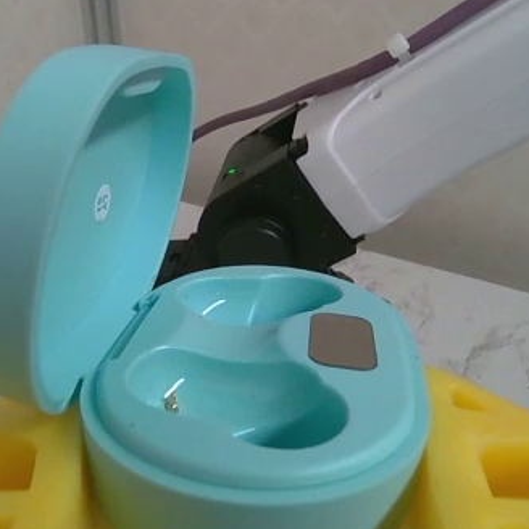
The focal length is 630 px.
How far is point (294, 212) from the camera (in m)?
0.280
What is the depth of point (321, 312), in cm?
9.5
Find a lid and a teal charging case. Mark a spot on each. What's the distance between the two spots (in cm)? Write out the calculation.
Lid: pixel (58, 304), depth ~ 8.0 cm
Teal charging case: pixel (252, 395), depth ~ 8.2 cm
Offset across the image ~ 2.8 cm
Depth offset = 8.2 - 8.0 = 0.2 cm
Total distance = sqrt(offset across the image**2 + depth offset**2) = sqrt(2.8**2 + 0.2**2) = 2.8 cm
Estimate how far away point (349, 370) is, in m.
0.080
